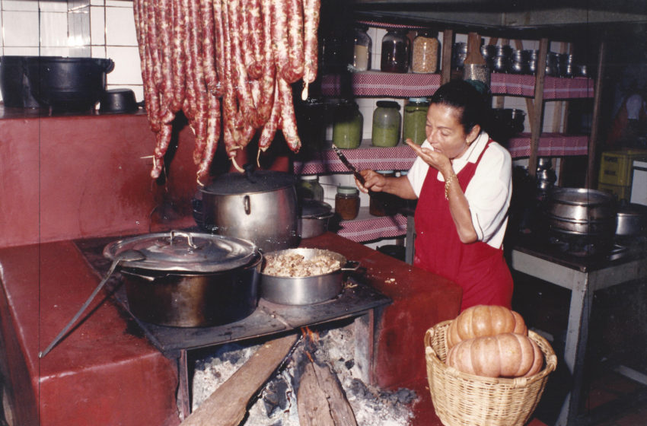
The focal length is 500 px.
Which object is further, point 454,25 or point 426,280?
point 454,25

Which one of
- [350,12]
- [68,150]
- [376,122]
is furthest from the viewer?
[376,122]

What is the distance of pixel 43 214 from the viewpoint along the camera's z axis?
9.41ft

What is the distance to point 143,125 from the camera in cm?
306

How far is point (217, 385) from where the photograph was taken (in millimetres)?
2131

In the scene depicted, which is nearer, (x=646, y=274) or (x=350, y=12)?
(x=646, y=274)

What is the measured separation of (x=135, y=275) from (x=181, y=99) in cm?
109

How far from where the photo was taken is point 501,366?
1.66 m

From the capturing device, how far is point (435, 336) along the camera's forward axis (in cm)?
202

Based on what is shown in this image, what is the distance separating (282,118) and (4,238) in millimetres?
1856

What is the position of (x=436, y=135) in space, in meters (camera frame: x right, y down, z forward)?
(0.60, -0.41, 2.65)

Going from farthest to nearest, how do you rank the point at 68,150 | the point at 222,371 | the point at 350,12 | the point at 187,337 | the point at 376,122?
the point at 376,122, the point at 350,12, the point at 68,150, the point at 222,371, the point at 187,337

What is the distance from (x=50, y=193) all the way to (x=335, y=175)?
2.94 metres

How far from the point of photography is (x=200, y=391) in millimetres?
2078

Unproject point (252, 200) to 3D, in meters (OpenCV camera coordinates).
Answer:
(-0.33, -0.06, 2.29)

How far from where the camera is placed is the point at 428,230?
9.81 feet

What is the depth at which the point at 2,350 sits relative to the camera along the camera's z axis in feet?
9.10

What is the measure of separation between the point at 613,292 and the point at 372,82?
271cm

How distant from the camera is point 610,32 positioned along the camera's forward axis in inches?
207

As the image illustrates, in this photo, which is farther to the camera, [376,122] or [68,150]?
[376,122]

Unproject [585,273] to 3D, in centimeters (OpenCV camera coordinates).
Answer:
(156, 36, 297)

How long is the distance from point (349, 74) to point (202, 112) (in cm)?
214

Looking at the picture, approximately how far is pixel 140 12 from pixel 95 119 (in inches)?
28.8
